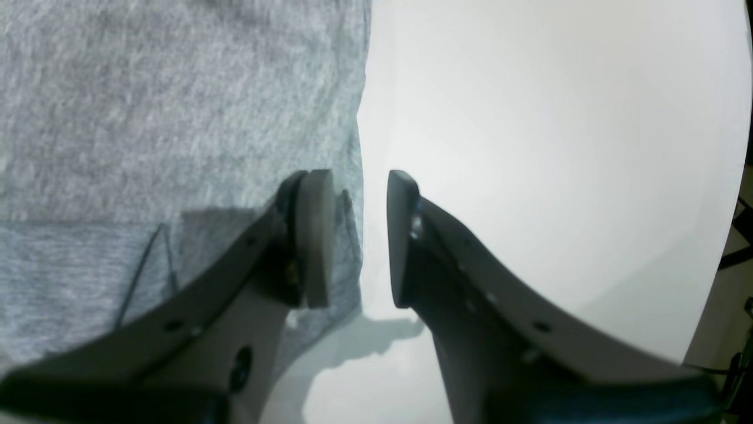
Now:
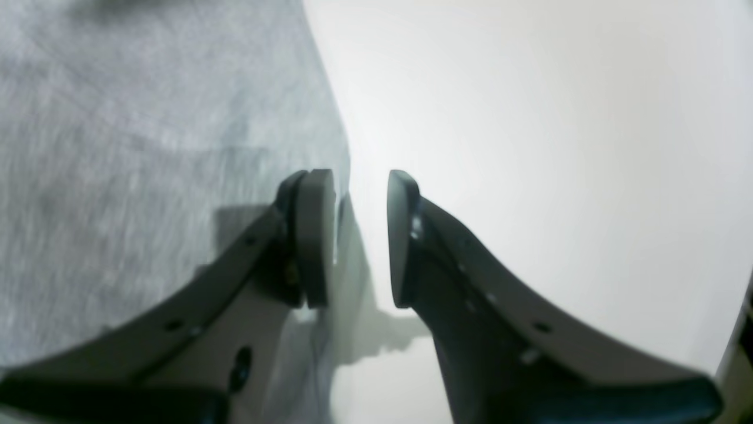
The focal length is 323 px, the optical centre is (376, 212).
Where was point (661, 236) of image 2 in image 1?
[675, 110]
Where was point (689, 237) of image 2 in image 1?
[699, 113]
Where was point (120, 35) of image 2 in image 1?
out of view
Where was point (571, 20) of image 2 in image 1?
out of view
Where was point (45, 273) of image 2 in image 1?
[41, 107]
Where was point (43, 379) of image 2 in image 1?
on the gripper
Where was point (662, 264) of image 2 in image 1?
[675, 139]
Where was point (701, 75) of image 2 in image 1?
out of view
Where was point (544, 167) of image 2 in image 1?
[565, 25]
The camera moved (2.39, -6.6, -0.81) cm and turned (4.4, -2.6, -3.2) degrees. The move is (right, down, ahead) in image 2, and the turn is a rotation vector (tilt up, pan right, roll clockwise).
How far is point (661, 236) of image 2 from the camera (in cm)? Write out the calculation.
In image 1: (675, 110)
Lens distortion: small
With the camera's turn undone = (675, 110) rotated by (-4.4, 2.6, 3.2) degrees = (702, 150)
Shift in y = 150 − 236 = -86 px
Pixels from centre = 150 − 212 = -62 px
Depth = (focal length × move down − pixels from centre × move ahead) / shift = (323 × (-6.6) − (-62) × (-0.81)) / (-86) = (-2131.8 − 50.22) / (-86) = -2182.02 / (-86) = 25.4 cm
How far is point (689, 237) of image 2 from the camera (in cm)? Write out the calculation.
In image 1: (699, 113)
Lens distortion: small
With the camera's turn undone = (699, 113) rotated by (-4.4, 2.6, 3.2) degrees = (728, 154)
Shift in y = 154 − 237 = -83 px
Pixels from centre = 154 − 212 = -58 px
Depth = (focal length × move down − pixels from centre × move ahead) / shift = (323 × (-6.6) − (-58) × (-0.81)) / (-83) = (-2131.8 − 46.98) / (-83) = -2178.78 / (-83) = 26.3 cm
